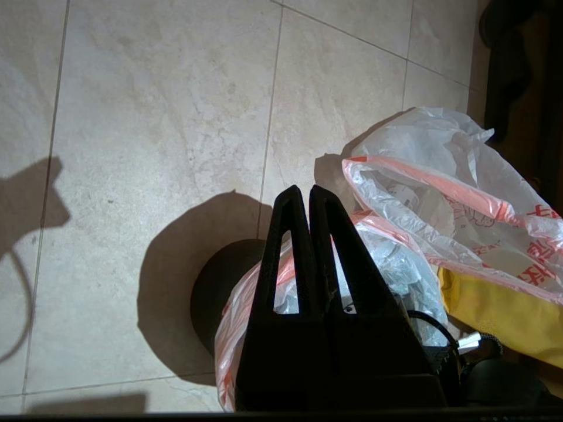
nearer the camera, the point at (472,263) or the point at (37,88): point at (37,88)
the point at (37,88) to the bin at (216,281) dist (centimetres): 33
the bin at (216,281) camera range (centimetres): 52
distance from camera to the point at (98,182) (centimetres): 50
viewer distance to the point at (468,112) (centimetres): 87
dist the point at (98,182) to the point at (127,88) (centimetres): 13
